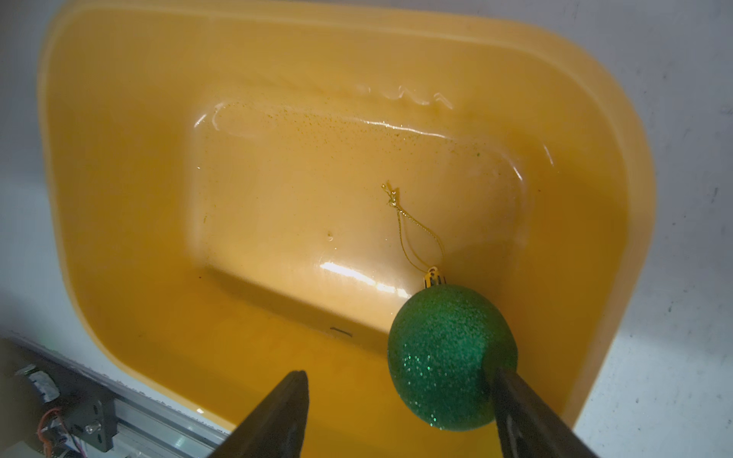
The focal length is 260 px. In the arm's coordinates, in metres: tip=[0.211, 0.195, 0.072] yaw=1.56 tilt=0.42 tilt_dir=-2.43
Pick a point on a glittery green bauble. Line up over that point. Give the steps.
Glittery green bauble: pixel (452, 357)
Where the gripper would land: (396, 368)
Offset right in the picture ≈ 0.021 m
Offset up in the picture ≈ 0.010 m
Picture right, in the arm's axes = (cos(yaw), sin(yaw)) = (cos(1.56), sin(1.56)) = (0.011, 1.000)
Picture up, in the arm's axes = (-sin(yaw), cos(yaw)) = (-1.000, 0.011)
Move = offset right · picture right + offset up · picture up = 0.021 · (0.011, 1.000) + 0.010 · (-1.000, 0.011) = (-0.010, 0.021) m
New position = tip + move = (0.211, 0.195) + (-0.010, 0.021) = (0.201, 0.216) m
Distance to move = √((-0.010)² + 0.021²) = 0.023 m
Lined up to begin with (within 0.02 m)? 0.023 ≥ 0.02, so no
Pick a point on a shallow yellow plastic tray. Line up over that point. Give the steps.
Shallow yellow plastic tray: pixel (118, 158)
Where the gripper would land: (396, 368)
Offset right in the picture ≈ -0.158 m
Offset up in the picture ≈ 0.081 m
Picture right, in the arm's axes = (cos(yaw), sin(yaw)) = (cos(1.56), sin(1.56)) = (0.011, 1.000)
Picture up, in the arm's axes = (-sin(yaw), cos(yaw)) = (-1.000, 0.011)
Move = offset right · picture right + offset up · picture up = -0.158 · (0.011, 1.000) + 0.081 · (-1.000, 0.011) = (-0.083, -0.157) m
New position = tip + move = (0.211, 0.195) + (-0.083, -0.157) = (0.128, 0.038) m
Distance to move = √((-0.083)² + (-0.157)²) = 0.178 m
Lined up to begin with (within 0.02 m)? 0.178 ≥ 0.02, so no
